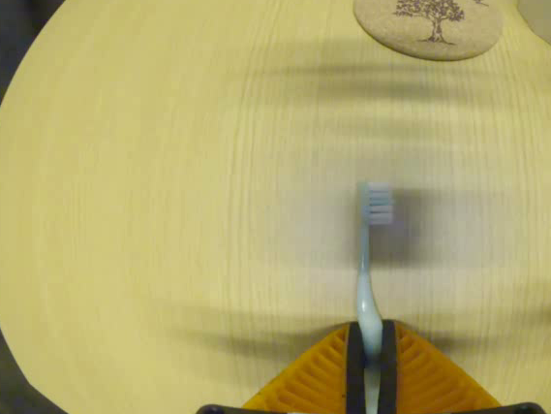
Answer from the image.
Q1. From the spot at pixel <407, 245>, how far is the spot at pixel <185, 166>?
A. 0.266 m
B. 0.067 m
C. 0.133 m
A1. C

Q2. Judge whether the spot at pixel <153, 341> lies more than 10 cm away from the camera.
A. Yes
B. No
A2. A

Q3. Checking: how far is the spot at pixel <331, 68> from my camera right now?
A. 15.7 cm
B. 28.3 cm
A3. A

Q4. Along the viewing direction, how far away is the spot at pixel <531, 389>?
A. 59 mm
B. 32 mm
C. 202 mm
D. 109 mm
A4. D

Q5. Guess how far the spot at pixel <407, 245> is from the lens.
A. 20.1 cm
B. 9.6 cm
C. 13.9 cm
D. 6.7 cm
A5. C

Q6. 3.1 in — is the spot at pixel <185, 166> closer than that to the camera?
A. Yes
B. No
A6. B

